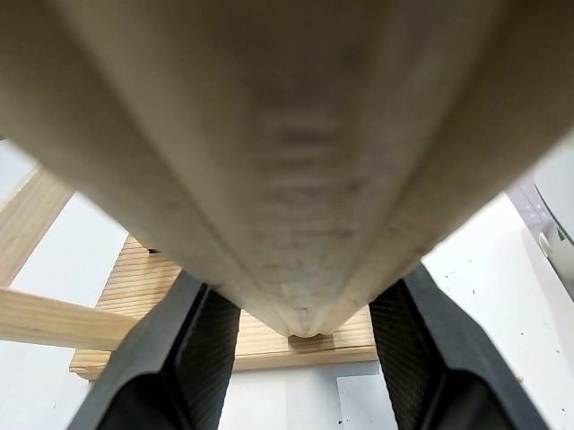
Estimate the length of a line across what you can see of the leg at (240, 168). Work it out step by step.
Physical size ≈ 7.1 cm
Edge pixels: (47, 168), (529, 168)
Apparent size = 529 − 47 = 482 px
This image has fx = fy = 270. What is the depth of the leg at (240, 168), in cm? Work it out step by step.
Distance from the camera = focal length × physical size ÷ apparent size = 270 × 7.1 ÷ 482 = 4.0 cm
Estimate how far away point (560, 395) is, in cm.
16.7
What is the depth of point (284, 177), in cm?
4.0
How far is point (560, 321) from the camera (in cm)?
19.4
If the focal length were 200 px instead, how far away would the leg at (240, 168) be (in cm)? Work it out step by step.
Distance from the camera = focal length × physical size ÷ apparent size = 200 × 7.1 ÷ 482 = 2.9 cm
